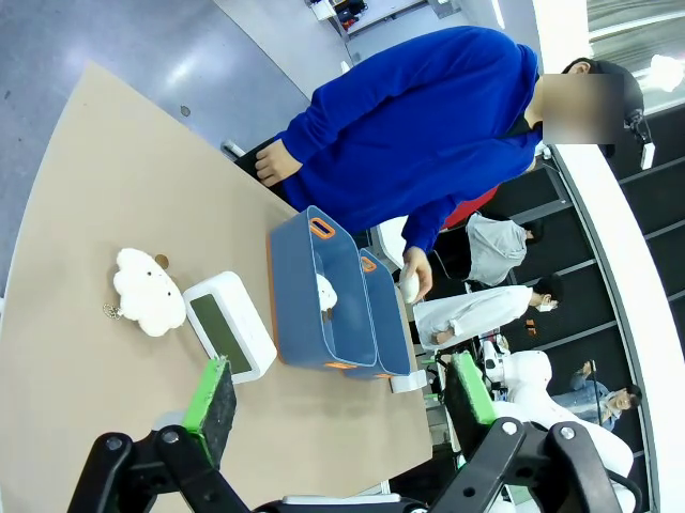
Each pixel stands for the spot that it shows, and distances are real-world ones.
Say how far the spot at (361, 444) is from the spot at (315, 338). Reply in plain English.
I get 33.2 cm.
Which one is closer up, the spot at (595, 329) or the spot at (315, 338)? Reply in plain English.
The spot at (315, 338).
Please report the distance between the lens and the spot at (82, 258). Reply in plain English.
I'd estimate 35.0 cm.
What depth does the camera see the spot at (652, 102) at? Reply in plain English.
Its depth is about 359.4 cm.
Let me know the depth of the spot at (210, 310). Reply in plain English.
The camera is 44.5 cm from the spot at (210, 310).
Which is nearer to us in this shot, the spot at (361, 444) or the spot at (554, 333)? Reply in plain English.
The spot at (361, 444) is closer to the camera.
